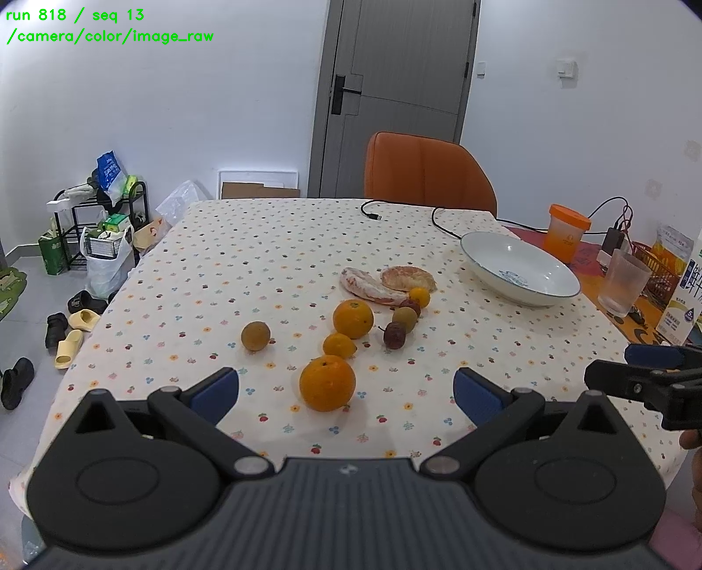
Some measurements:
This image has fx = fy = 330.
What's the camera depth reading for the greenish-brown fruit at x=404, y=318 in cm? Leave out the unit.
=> 32.1
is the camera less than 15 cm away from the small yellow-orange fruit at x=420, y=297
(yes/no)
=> No
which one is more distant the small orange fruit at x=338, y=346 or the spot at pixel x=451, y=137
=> spot at pixel x=451, y=137
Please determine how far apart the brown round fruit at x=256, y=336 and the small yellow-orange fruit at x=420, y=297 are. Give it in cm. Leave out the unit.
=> 18.7
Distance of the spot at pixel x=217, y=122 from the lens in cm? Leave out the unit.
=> 153.2
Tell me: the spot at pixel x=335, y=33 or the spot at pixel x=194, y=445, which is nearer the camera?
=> spot at pixel x=194, y=445
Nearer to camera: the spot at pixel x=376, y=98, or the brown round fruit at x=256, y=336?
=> brown round fruit at x=256, y=336
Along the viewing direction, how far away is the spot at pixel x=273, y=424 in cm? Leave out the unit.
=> 22.2
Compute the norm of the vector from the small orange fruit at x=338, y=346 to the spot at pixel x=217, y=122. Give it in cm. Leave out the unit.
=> 175.1
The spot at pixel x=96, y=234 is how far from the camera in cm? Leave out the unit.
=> 134.2
